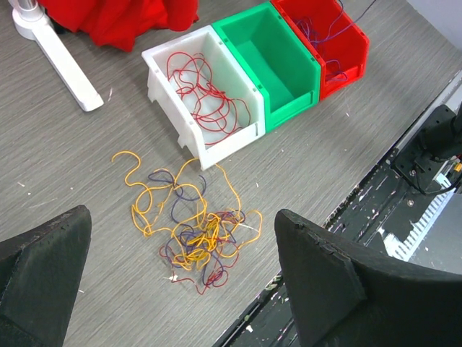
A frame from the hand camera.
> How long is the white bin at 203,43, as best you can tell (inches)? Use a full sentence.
The actual length of the white bin at 203,43 is close to 7.3 in.
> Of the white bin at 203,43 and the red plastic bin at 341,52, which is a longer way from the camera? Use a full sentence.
As for the white bin at 203,43 and the red plastic bin at 341,52, the farther away is the red plastic bin.
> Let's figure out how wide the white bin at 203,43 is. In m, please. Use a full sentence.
The physical width of the white bin at 203,43 comes out to 0.128 m.
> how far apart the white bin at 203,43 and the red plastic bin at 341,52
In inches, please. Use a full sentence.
The white bin at 203,43 and the red plastic bin at 341,52 are 10.5 in apart.
